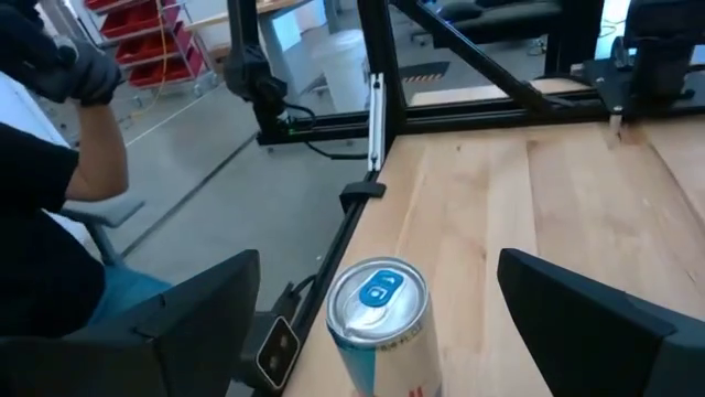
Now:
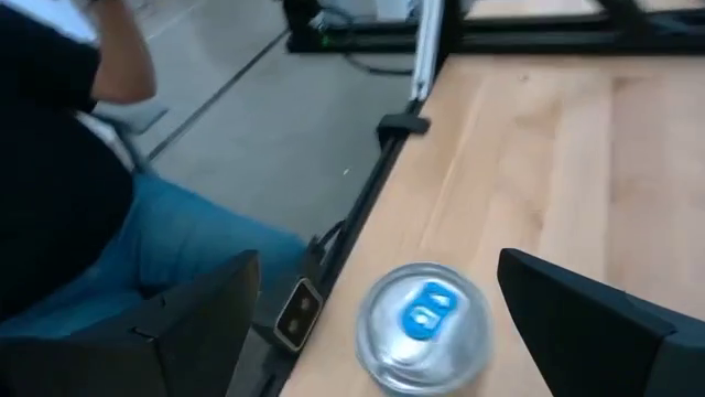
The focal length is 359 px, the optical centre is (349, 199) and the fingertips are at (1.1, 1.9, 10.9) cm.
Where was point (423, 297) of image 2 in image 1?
[376, 279]
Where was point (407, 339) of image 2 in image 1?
[366, 307]
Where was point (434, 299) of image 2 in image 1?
[384, 280]
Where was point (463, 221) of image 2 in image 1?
[420, 261]
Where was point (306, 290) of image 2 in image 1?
[285, 326]
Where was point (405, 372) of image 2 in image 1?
[368, 330]
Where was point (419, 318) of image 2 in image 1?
[374, 293]
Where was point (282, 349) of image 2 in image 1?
[265, 388]
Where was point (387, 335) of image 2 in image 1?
[351, 310]
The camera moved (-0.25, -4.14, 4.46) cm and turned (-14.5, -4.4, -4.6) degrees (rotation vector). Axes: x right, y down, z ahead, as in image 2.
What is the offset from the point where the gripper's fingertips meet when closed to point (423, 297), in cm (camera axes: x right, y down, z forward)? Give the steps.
Match in image 1: (376, 279)
Lens distortion: small
With the camera's turn undone = (376, 279) rotated by (14.5, 4.4, 4.6) degrees = (400, 190)
Shift in y = 190 − 297 = -107 px
Pixels from centre = 190 − 199 = -9 px
Depth = (focal length × move down − pixels from centre × move ahead) ÷ shift = (359 × (-4.14) − (-9) × 4.46) ÷ (-107) = (-1486.26 − (-40.14)) ÷ (-107) = -1446.12 ÷ (-107) = 13.5 cm
Right of the camera = (x − centre x) × depth ÷ focal length = (423 − 349) × 13.5 ÷ 359 = 2.8 cm
Down from the camera = (y − centre y) × depth ÷ focal length = (297 − 199) × 13.5 ÷ 359 = 3.7 cm
Offset = (right, down, depth) − fingertips = (2.8, 3.7, 13.5) − (1.1, 1.9, 10.9) = (1.7, 1.8, 2.6) cm
Would closing now pinch that exact spot? no
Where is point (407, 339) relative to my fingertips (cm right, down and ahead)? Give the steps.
Match in image 1: (366, 307)
Lens distortion: small
With the camera's turn undone = (366, 307) rotated by (14.5, 4.4, 4.6) degrees = (388, 215)
Shift in y = 215 − 339 = -124 px
Pixels from centre = 215 − 199 = 16 px
Depth = (focal length × move down − pixels from centre × move ahead) ÷ shift = (359 × (-4.14) − 16 × 4.46) ÷ (-124) = (-1486.26 − 71.36) ÷ (-124) = -1557.62 ÷ (-124) = 12.6 cm
Right of the camera = (x − centre x) × depth ÷ focal length = (407 − 349) × 12.6 ÷ 359 = 2.0 cm
Down from the camera = (y − centre y) × depth ÷ focal length = (339 − 199) × 12.6 ÷ 359 = 4.9 cm
Offset = (right, down, depth) − fingertips = (2.0, 4.9, 12.6) − (1.1, 1.9, 10.9) = (0.9, 3.0, 1.7) cm
Would closing now pinch that exact spot? no
